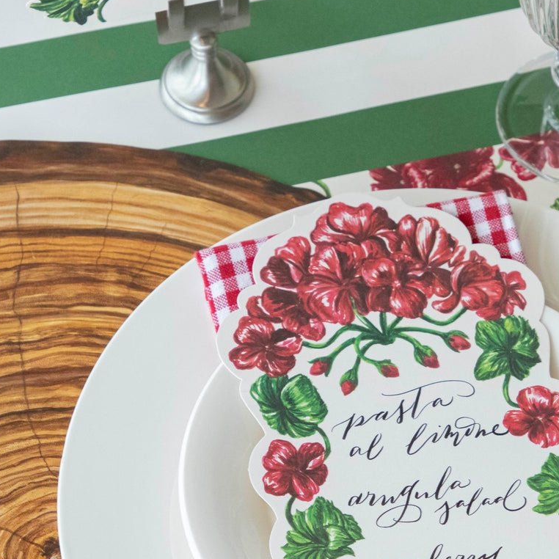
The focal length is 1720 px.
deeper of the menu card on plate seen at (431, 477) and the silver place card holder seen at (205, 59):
The silver place card holder.
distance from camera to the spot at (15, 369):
72.5 cm.
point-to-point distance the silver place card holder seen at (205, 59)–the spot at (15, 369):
16.7 cm.
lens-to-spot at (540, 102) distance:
79.0 cm.
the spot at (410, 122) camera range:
78.8 cm.
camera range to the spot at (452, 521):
64.0 cm.
